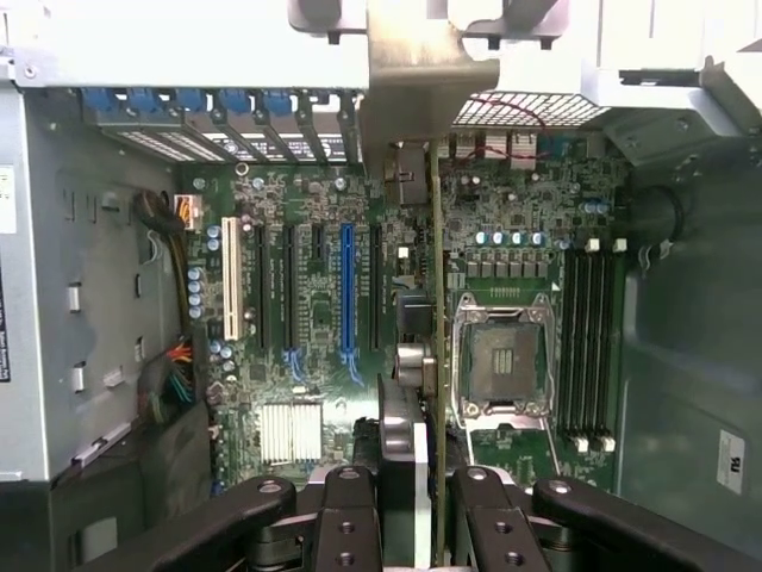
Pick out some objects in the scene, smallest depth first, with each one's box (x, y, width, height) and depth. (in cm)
1. multicolored wire bundle: [133, 191, 56, 141], 27.3 cm
2. multicolored wire bundle: [176, 199, 16, 23], 31.0 cm
3. multicolored wire bundle: [167, 341, 27, 63], 31.1 cm
4. green motherboard: [183, 153, 444, 336], 34.2 cm

